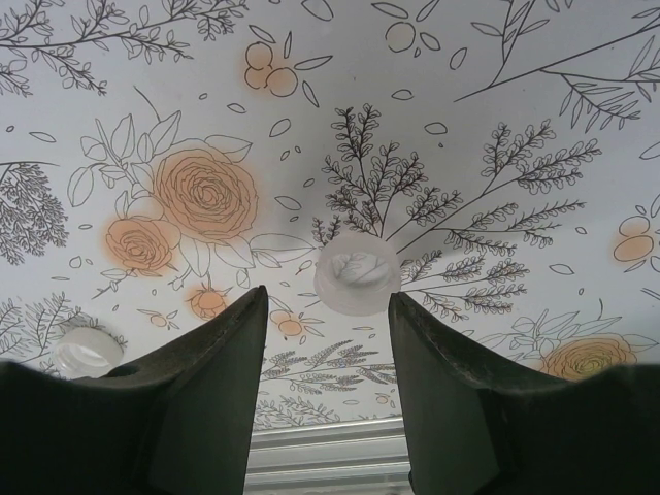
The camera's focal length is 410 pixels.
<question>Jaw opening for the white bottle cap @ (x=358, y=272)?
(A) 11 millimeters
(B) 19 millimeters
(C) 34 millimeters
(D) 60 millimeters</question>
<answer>(C)</answer>
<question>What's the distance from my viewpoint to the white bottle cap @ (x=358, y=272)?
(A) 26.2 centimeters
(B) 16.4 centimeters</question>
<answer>(B)</answer>
